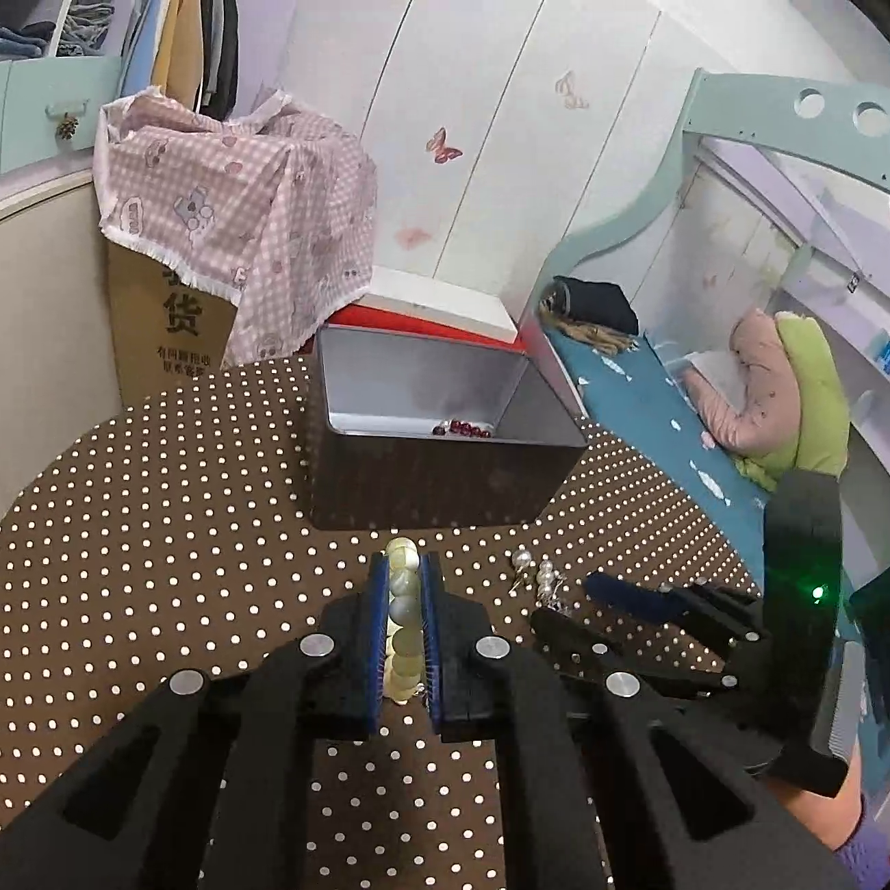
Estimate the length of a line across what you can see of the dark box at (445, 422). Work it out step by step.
Physical size ≈ 11.6 cm
Edges: (444, 339), (448, 526)
Apparent size = √((448 - 444)² + (526 - 339)²) = 187 px
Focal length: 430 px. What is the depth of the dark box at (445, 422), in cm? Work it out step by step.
Depth = focal length × physical size / apparent size = 430 × 11.6 / 187 = 26.7 cm
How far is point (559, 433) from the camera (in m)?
0.24
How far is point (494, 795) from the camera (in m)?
0.14
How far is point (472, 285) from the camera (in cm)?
153.0
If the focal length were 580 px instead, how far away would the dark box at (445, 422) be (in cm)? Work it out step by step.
Depth = focal length × physical size / apparent size = 580 × 11.6 / 187 = 36.0 cm
